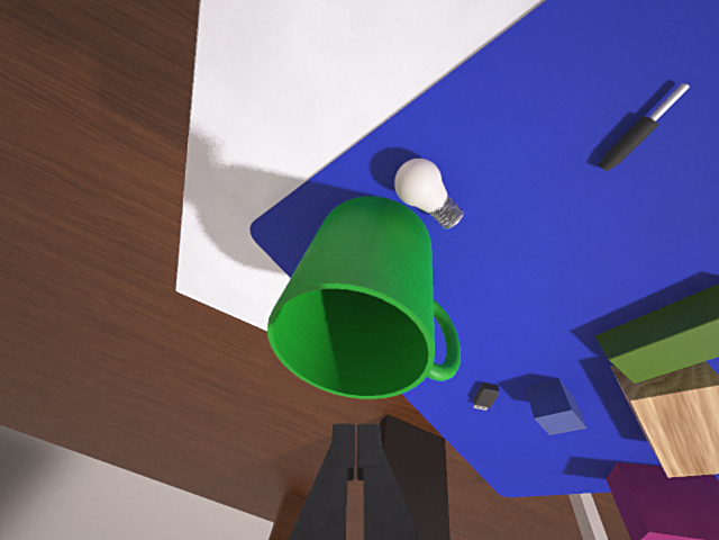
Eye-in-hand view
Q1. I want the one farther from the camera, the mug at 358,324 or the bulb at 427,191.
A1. mug

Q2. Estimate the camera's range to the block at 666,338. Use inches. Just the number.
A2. 8.5

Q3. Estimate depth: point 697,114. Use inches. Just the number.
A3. 6.3

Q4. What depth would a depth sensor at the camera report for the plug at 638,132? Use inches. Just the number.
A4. 6.4

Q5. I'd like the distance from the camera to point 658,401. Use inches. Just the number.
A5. 9.5

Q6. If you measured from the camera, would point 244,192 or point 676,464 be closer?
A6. point 244,192

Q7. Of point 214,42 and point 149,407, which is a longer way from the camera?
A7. point 149,407

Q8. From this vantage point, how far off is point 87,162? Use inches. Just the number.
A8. 44.6

